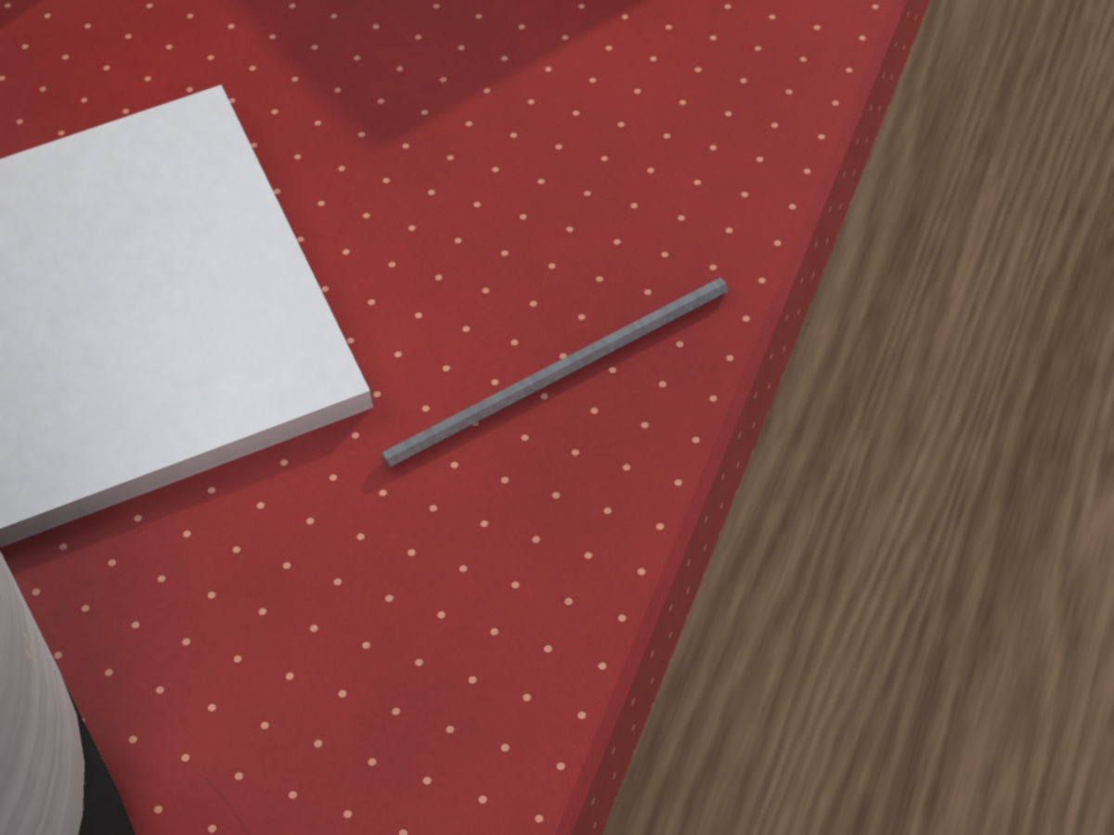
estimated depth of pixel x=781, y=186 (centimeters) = 39.6
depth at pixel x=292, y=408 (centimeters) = 36.4
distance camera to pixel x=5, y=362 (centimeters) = 37.2
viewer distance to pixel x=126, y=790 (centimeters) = 32.8
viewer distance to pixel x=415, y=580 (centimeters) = 34.8
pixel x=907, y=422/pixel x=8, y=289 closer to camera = pixel x=8, y=289
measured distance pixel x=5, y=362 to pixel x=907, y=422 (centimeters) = 93.8
